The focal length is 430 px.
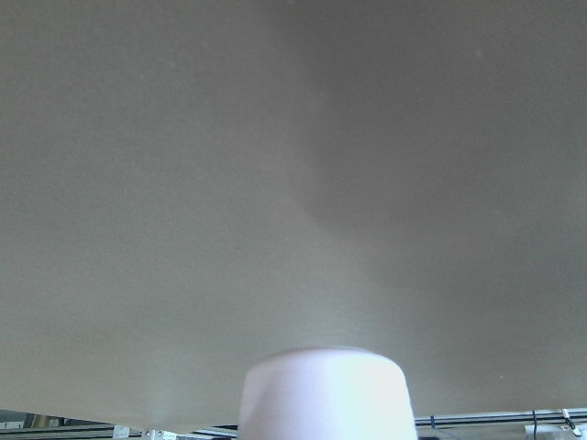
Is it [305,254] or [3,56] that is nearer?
[3,56]

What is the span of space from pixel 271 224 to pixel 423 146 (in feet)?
0.204

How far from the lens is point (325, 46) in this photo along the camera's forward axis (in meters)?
0.090

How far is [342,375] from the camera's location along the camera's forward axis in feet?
0.380

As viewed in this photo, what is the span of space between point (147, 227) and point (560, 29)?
0.138 meters

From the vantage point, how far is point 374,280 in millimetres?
202

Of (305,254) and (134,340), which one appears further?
(134,340)

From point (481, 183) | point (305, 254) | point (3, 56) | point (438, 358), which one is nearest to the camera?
point (3, 56)

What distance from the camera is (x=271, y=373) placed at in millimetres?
120

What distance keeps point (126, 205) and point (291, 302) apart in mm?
111

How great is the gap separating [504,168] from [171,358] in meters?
0.297

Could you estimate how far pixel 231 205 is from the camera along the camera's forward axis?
14.6 centimetres

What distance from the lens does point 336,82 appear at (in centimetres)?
9.9

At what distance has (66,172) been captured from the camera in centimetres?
13.0

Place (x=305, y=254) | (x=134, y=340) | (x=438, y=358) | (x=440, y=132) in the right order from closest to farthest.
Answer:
(x=440, y=132) < (x=305, y=254) < (x=134, y=340) < (x=438, y=358)

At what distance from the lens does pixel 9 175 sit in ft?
0.431

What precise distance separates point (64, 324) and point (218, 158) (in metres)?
0.202

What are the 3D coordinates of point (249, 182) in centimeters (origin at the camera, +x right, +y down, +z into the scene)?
(-1.4, -1.2, 13.4)

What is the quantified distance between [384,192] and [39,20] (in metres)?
0.101

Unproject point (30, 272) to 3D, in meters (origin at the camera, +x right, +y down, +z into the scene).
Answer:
(-0.121, 0.023, 0.195)

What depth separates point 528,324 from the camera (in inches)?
10.22

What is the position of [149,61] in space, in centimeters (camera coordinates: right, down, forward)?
(-3.2, -3.6, 9.4)

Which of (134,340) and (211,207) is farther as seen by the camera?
(134,340)
